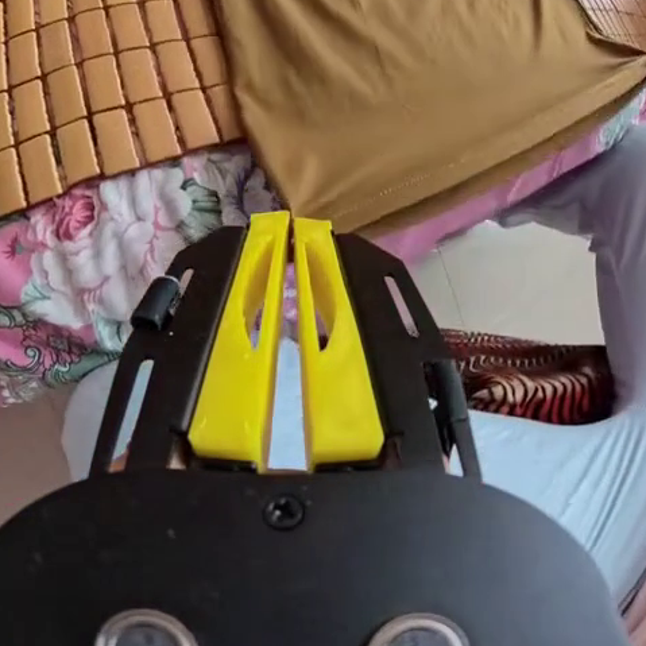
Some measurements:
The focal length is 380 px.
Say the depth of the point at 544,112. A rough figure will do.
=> 30 centimetres.
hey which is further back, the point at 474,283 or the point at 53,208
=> The point at 474,283.
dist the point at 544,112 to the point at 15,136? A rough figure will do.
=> 44 centimetres.
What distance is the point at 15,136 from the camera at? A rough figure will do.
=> 16 centimetres.
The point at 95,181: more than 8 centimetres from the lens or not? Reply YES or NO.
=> YES.
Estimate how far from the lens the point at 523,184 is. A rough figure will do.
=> 33 centimetres.
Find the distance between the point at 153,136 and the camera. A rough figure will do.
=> 19 centimetres.
